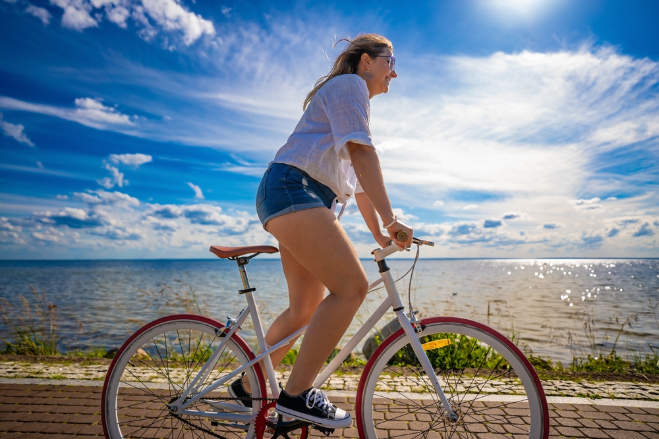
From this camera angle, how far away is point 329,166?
6.36 ft

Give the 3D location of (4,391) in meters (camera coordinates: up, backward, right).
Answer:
(-1.53, -3.46, -2.89)

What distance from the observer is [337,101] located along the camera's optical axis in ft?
5.98

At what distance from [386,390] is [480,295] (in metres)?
12.3

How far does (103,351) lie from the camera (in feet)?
19.2

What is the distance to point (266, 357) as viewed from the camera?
2074 mm

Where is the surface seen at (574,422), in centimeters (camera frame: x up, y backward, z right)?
(-142, -272, 172)

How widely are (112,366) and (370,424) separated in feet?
4.71

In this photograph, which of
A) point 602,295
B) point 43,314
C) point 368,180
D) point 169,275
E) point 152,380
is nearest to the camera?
point 368,180

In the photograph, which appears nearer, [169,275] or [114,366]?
[114,366]

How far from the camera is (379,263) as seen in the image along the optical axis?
202 cm

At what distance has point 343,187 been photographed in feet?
6.75

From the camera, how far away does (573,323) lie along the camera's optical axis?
343 inches

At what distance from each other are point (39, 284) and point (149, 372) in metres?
36.5

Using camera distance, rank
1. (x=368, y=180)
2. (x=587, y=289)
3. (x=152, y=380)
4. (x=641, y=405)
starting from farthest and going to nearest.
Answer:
(x=587, y=289), (x=152, y=380), (x=641, y=405), (x=368, y=180)

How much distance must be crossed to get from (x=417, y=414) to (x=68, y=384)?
3.19m

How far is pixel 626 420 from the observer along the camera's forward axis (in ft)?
9.15

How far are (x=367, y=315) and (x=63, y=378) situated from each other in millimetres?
4908

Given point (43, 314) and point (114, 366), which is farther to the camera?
point (43, 314)

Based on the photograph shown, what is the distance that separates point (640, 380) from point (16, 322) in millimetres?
11557

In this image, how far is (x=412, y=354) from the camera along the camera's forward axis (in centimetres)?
382

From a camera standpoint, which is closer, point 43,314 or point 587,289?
point 43,314

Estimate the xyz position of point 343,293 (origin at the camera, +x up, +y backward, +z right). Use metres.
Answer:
(-0.35, -1.83, 0.06)
